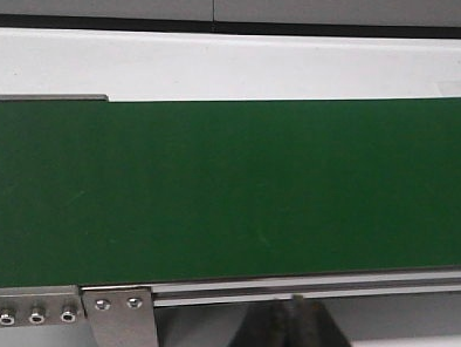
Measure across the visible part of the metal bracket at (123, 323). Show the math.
True size ≈ 3.3 cm
Edges: (91, 326), (155, 321)
Size in the image = sqrt((155 - 91)^2 + (326 - 321)^2) = 64 px
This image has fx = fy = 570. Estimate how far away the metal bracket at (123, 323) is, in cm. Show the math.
Distance from the camera = focal length * true size / size in the image = 570 * 3.3 / 64 = 29.4 cm
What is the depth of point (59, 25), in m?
0.569
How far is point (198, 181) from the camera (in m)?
0.341
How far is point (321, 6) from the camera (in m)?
0.579
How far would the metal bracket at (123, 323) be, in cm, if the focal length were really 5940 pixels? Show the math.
Distance from the camera = focal length * true size / size in the image = 5940 * 3.3 / 64 = 306.3 cm
